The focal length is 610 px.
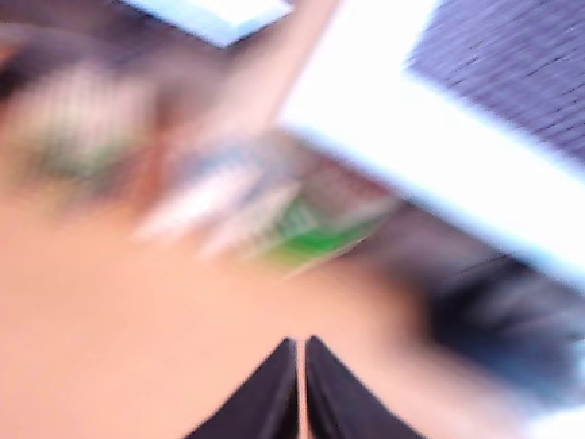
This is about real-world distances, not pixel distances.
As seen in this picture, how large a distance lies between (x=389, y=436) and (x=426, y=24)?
44.1 centimetres

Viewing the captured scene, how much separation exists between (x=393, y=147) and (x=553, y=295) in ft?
1.048

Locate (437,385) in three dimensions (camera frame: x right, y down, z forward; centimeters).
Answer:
(10.5, 12.2, 44.6)

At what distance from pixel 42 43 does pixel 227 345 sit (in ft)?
1.105

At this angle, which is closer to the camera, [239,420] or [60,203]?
[239,420]

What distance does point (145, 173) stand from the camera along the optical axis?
477mm

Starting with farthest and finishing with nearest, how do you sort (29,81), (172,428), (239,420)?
1. (29,81)
2. (172,428)
3. (239,420)

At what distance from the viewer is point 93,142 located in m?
0.439

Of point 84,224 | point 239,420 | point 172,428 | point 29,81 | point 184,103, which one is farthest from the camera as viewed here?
point 184,103

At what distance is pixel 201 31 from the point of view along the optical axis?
22.86 inches

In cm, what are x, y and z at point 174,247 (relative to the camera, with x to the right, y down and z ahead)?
(-8.4, 2.0, 43.7)

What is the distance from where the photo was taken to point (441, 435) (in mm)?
398

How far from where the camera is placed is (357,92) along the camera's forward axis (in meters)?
0.502

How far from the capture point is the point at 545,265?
0.638 metres

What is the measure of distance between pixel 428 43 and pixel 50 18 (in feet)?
1.142

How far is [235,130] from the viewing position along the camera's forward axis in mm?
576

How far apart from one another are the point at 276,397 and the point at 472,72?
0.434m

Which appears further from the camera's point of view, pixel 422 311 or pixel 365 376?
pixel 422 311

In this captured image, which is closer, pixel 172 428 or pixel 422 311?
pixel 172 428

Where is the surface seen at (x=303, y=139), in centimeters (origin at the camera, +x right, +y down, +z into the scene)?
(1.1, -8.3, 63.8)

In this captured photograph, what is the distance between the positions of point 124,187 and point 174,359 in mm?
165

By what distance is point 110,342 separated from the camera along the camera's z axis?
330 millimetres

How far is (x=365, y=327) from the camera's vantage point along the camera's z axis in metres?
0.469
